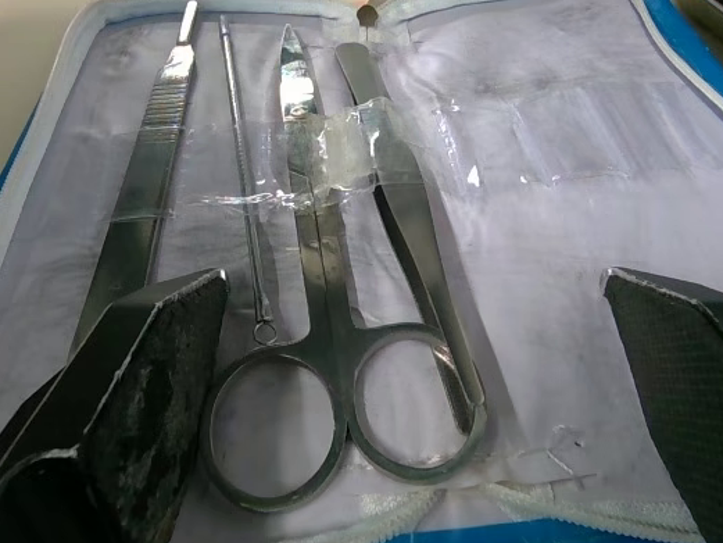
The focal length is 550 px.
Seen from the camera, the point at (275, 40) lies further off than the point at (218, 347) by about 5.7 cm.
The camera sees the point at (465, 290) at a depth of 10.2 cm.
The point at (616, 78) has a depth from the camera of 13.8 cm.
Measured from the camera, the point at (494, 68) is 14.3 cm away.
